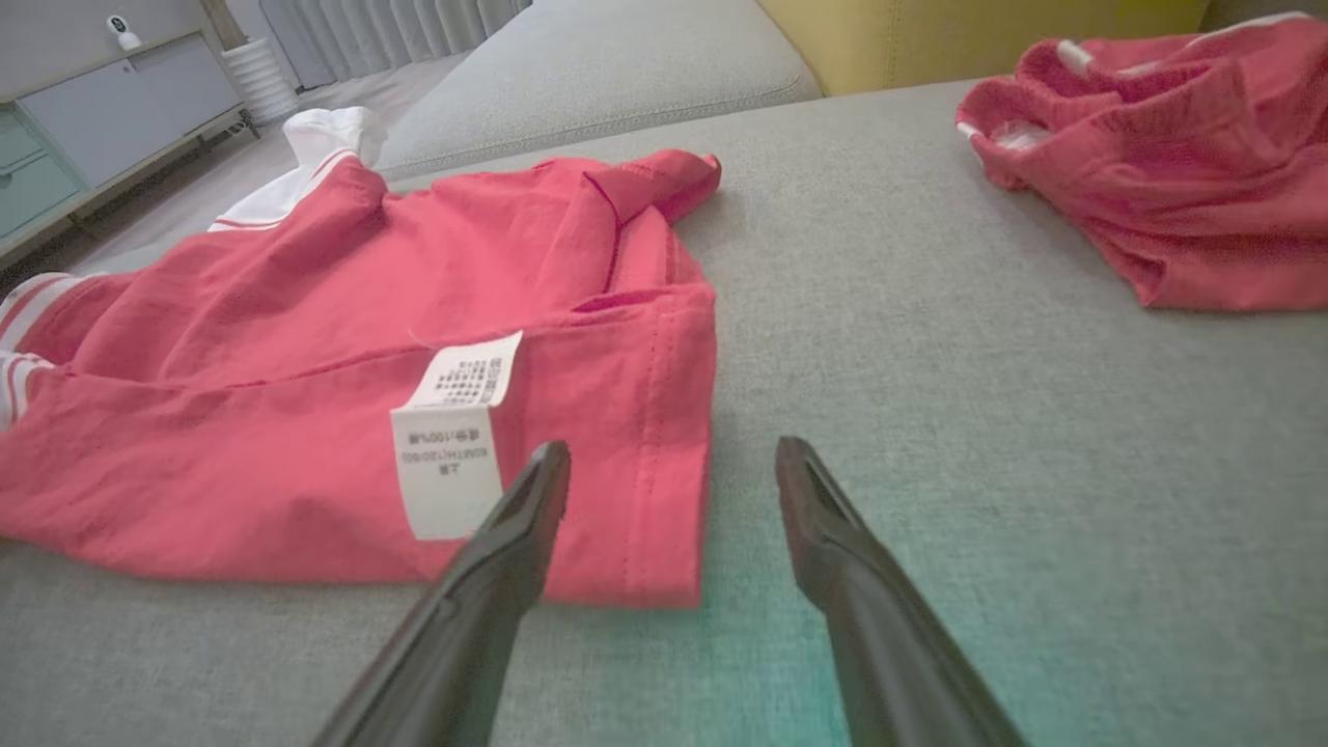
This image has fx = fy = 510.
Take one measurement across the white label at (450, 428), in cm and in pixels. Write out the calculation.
Physical span ≈ 5.3 cm
Opposite edges: (437, 540), (460, 346)
Span in pixels = √((460 - 437)² + (540 - 346)²) = 195 px
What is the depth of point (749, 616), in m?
0.128
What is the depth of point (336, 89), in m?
3.073
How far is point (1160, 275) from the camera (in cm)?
16.2
